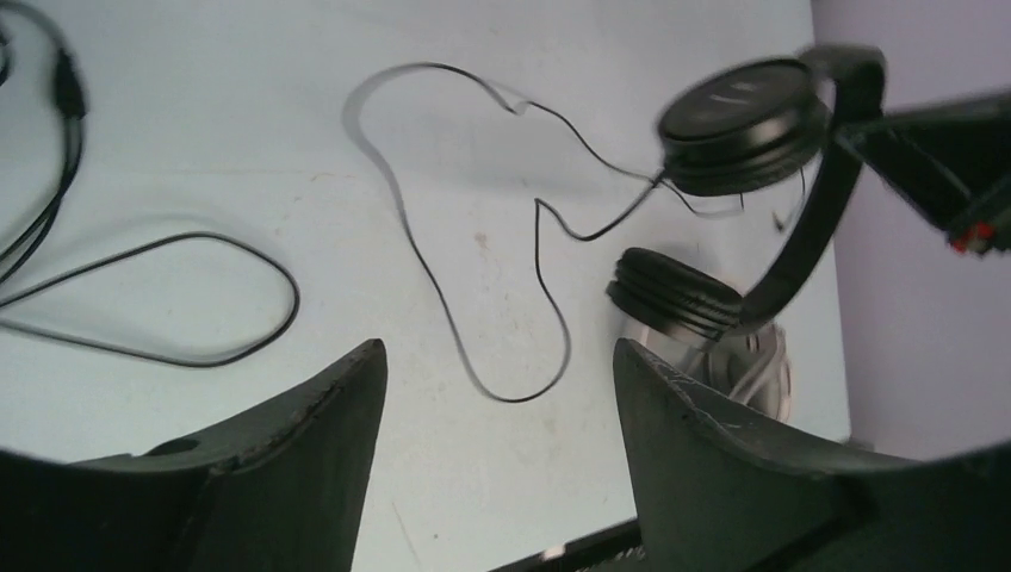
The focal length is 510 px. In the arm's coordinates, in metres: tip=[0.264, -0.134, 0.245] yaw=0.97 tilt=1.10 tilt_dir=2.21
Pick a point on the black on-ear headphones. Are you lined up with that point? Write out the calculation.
Black on-ear headphones: at (749, 124)
Where the gripper would land if lowered straight down: (318, 349)
Offset right in the picture ≈ 0.101 m
Offset up in the picture ≈ 0.086 m
Picture right, in the arm's axes = (cos(yaw), sin(yaw)) = (cos(0.97), sin(0.97)) = (0.565, 0.825)
Picture up, in the arm's axes = (-sin(yaw), cos(yaw)) = (-0.825, 0.565)
Move = offset right · picture right + offset up · picture up = 0.101 · (0.565, 0.825) + 0.086 · (-0.825, 0.565) = (-0.014, 0.132) m
New position = tip + move = (0.264, -0.134) + (-0.014, 0.132) = (0.250, -0.002) m
Length of the move = √((-0.014)² + 0.132²) = 0.133 m
Lined up (within 0.02 m)? 0.133 ≥ 0.02, so no
